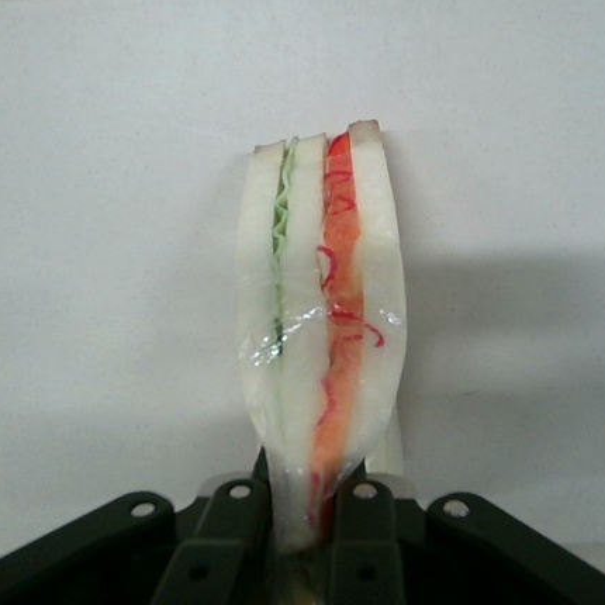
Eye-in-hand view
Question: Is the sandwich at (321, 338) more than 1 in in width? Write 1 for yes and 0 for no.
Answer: 1

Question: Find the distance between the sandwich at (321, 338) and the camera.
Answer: 14.1 cm

